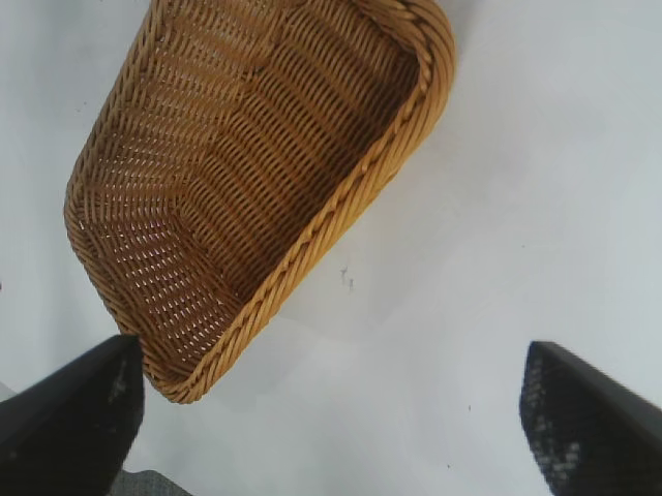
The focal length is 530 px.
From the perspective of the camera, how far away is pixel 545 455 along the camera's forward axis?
0.111m

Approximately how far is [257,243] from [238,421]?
147 millimetres

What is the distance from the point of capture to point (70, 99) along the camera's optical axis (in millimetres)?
510

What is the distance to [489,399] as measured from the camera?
308 millimetres

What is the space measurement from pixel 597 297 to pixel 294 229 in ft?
0.620

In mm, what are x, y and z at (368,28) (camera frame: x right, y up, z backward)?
(21, 126, -323)

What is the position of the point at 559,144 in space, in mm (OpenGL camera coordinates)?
(118, 49, -280)

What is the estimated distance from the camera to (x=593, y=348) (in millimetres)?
277

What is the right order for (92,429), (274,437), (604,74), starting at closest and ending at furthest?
(92,429), (604,74), (274,437)

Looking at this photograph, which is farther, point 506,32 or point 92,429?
point 506,32

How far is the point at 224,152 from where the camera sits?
0.392m

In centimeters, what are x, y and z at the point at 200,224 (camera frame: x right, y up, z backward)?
(-10.4, 0.9, -41.1)

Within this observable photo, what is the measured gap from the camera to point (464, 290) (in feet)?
1.024

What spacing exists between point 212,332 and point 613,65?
29.0cm

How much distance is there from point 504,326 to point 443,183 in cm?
8.9

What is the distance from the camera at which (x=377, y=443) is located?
1.151 ft

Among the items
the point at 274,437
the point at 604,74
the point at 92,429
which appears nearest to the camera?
the point at 92,429

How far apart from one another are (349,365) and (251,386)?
93 mm

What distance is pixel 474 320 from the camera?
0.310m

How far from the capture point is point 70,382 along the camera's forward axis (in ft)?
0.306

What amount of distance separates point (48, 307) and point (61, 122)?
0.617ft

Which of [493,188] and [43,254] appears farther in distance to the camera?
[43,254]

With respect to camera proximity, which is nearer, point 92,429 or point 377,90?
point 92,429
